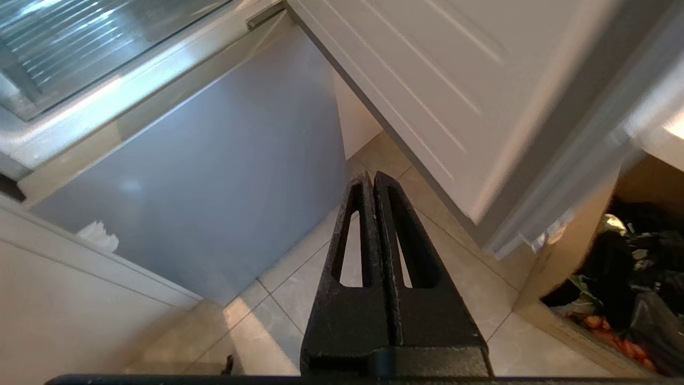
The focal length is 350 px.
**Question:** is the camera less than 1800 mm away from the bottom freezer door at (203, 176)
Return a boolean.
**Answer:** true

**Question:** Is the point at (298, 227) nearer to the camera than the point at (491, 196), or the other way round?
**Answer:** the point at (491, 196)

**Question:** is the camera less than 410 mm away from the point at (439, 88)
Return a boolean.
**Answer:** true

